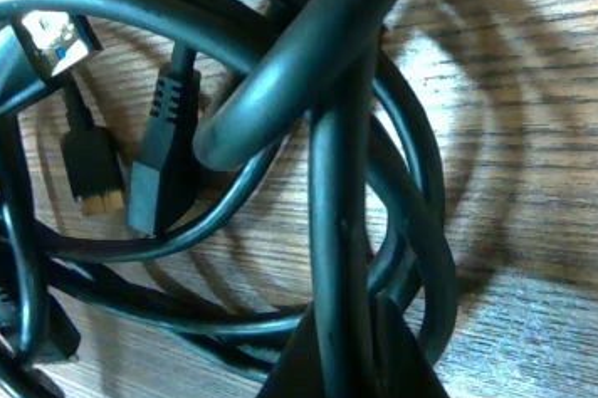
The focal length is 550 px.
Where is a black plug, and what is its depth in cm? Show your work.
Location: (89, 157)
Opposite edges: (63, 151), (112, 139)
Size in the image = √((112 − 63)² + (151 − 139)²) = 50 px
Real size ≈ 1.6 cm
Distance from the camera = focal length × real size ÷ size in the image = 550 × 1.6 ÷ 50 = 17.6 cm
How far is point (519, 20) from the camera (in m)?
0.092
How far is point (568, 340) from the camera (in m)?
0.097
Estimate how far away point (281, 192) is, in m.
0.134
